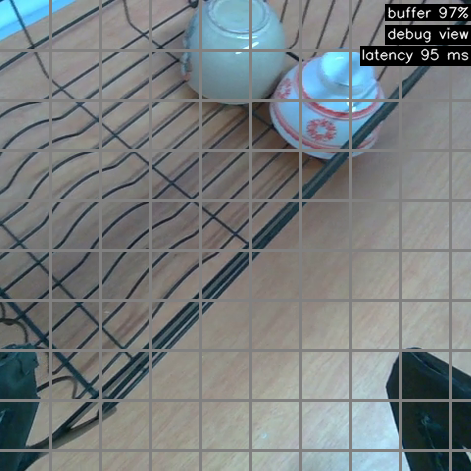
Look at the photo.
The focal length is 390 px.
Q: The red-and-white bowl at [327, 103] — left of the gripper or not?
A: no
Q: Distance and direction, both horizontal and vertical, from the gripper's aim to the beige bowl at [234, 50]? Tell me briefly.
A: 1.6 centimetres to the right and 6.9 centimetres up should do it.
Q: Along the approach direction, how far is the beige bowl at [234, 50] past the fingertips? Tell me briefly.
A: 33.0 centimetres more.
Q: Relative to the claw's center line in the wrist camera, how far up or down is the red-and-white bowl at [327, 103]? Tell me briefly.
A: About 2.7 centimetres up.
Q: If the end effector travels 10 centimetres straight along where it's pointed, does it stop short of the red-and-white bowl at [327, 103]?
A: yes
